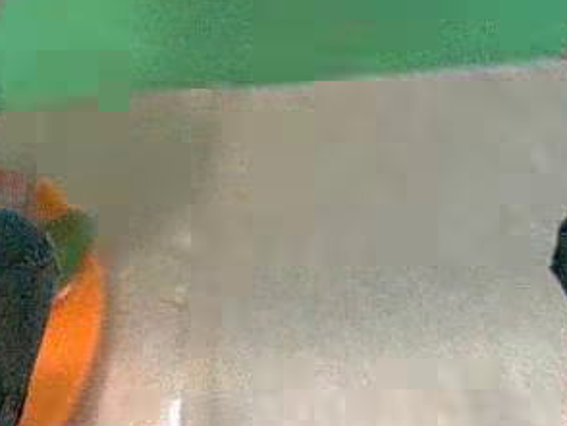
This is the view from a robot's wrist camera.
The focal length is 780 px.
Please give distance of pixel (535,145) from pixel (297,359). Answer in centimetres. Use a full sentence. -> The real-world distance between pixel (535,145) and pixel (297,359) is approximately 17.9 cm.
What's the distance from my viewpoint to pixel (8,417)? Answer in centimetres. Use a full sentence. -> The distance between the lens and pixel (8,417) is 8.4 cm.
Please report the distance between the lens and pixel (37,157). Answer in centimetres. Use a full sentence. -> In this image, the depth of pixel (37,157) is roughly 41.2 cm.
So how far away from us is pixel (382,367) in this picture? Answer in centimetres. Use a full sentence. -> Pixel (382,367) appears at a camera distance of 26.7 cm.
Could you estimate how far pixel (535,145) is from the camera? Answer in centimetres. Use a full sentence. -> From the viewpoint of this photo, pixel (535,145) is 38.1 cm away.
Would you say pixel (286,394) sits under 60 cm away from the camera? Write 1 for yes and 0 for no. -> 1
